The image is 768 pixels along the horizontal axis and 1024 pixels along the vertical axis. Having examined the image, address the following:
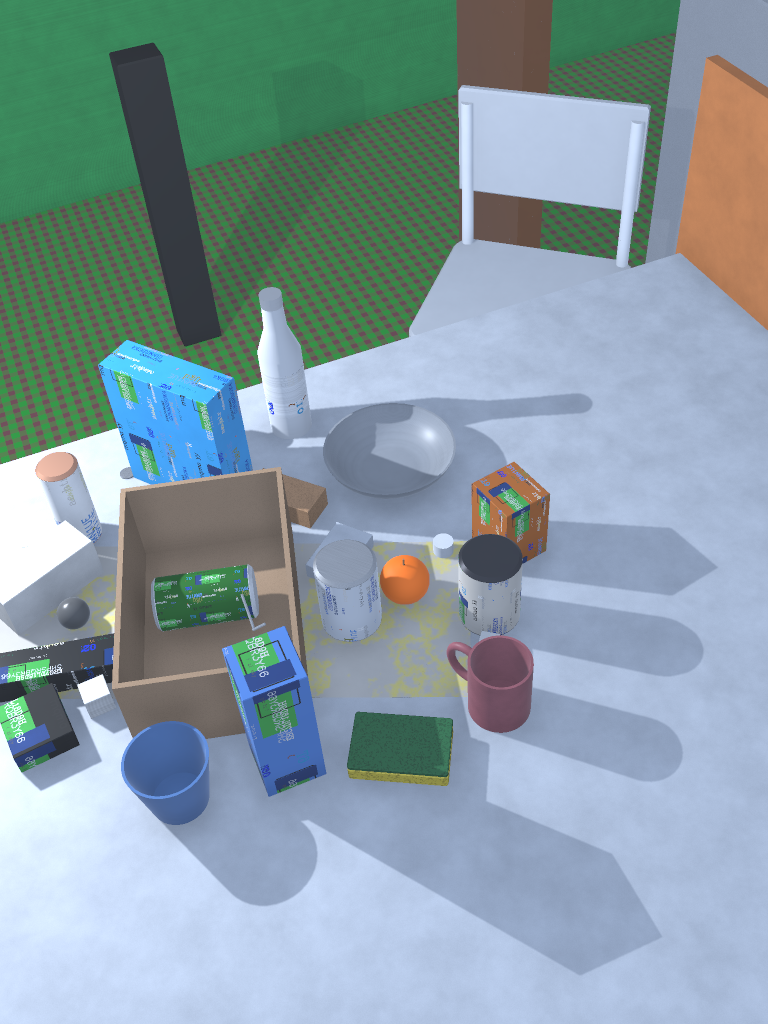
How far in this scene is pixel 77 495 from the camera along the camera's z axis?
138.9 cm

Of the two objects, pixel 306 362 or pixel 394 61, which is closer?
pixel 306 362

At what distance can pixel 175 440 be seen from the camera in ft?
4.650

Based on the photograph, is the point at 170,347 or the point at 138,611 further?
the point at 170,347

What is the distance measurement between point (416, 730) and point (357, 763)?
75 mm

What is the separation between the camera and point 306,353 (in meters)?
3.173

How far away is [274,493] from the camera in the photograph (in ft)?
4.555

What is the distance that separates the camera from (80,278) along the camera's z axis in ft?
11.502

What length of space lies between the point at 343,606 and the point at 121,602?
251 millimetres

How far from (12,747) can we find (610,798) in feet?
2.150

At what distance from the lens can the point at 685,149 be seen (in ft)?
8.133

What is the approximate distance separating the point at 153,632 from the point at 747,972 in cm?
75.7

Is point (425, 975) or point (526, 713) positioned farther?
point (526, 713)

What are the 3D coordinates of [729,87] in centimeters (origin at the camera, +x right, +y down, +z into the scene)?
(49.8, -61.2, 157.9)

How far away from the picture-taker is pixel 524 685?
1.172 metres

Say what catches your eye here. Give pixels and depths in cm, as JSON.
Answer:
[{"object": "mug", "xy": [496, 670], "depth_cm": 125.4}]

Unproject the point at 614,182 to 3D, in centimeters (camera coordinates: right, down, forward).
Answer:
(51.7, -73.9, 245.3)

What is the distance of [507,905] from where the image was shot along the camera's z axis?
108.8 cm
